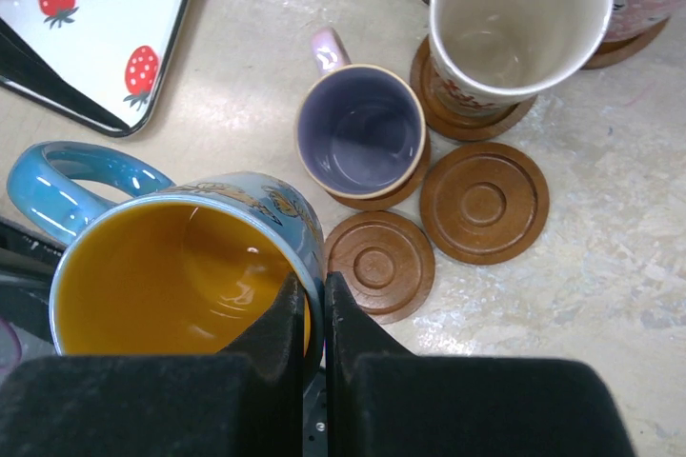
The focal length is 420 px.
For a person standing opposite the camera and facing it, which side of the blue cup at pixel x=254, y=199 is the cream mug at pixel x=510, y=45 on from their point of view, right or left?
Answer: Left
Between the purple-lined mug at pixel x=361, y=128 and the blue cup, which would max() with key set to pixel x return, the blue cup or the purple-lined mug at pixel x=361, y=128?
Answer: The purple-lined mug
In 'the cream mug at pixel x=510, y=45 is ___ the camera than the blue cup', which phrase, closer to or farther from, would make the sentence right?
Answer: Farther from
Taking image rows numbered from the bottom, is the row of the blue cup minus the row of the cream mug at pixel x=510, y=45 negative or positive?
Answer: Negative
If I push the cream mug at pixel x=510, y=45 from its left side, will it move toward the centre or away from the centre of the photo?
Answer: Away from the centre
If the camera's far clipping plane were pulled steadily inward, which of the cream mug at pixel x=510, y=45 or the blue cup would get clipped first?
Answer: The cream mug
